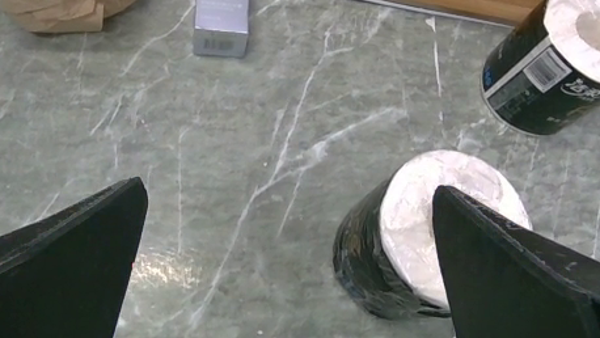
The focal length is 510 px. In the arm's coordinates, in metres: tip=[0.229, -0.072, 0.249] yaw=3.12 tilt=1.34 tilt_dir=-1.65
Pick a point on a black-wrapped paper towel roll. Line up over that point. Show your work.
Black-wrapped paper towel roll: pixel (581, 49)
Going straight down, the gripper lands at: (214, 304)
Gap right in the image ≈ 0.255 m
Gap up in the image ≈ 0.189 m
Image right, in the arm's axes = (cos(yaw), sin(yaw)) = (cos(3.12), sin(3.12)) = (-1.000, 0.022)
Image up, in the arm's axes = (-sin(yaw), cos(yaw)) = (-0.022, -1.000)
Move = gap right × image right + gap up × image up = 0.255 × (-1.000, 0.022) + 0.189 × (-0.022, -1.000) = (-0.259, -0.183) m
Goal = tip + move = (0.229, -0.072) + (-0.259, -0.183) = (-0.030, -0.255) m
Length of the move = √((-0.259)² + (-0.183)²) = 0.317 m
Lined up before the move (within 0.02 m)? 0.317 ≥ 0.02, so no
